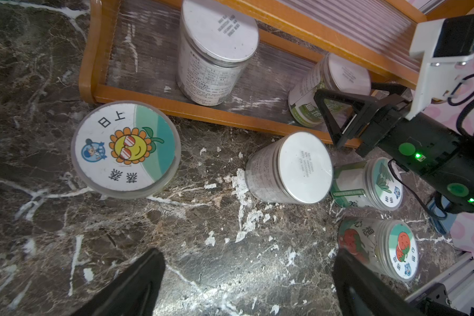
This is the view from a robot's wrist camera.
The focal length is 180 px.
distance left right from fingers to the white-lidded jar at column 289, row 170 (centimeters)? 4.8cm right
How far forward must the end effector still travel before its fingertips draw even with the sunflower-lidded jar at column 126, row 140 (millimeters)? 84mm
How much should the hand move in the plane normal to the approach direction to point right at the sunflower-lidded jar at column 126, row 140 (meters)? 0.106m left, 0.029m up
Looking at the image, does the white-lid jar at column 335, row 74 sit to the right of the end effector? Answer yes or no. yes
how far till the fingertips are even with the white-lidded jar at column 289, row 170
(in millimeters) 113mm
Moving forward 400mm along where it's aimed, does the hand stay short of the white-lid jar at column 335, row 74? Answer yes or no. no
